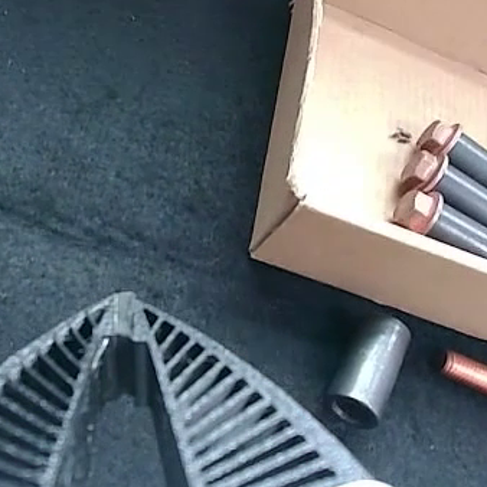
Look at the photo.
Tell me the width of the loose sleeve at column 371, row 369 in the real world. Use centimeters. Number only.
1.7
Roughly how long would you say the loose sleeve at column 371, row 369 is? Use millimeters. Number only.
37
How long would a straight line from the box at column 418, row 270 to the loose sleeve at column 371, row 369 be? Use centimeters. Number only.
3.4
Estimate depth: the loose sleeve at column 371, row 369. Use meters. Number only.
0.204
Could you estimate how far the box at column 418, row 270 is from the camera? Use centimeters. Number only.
20.6
